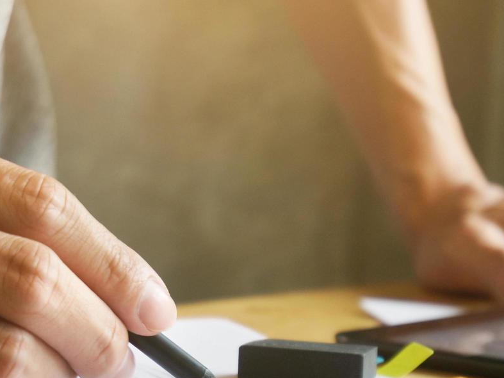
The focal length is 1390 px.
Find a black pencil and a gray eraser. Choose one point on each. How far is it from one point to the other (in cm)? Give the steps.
Black pencil: at (183, 367), depth ≈ 42.6 cm
Gray eraser: at (307, 363), depth ≈ 45.7 cm
Gap across the image ≈ 4.1 cm
Depth gap = 45.7 − 42.6 = 3.1 cm
Distance = √(gap across the image² + depth gap²) = √(4.1² + 3.1²) = 5.1 cm
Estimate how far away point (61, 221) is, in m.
0.413
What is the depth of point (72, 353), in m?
0.409
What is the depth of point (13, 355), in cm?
39.7
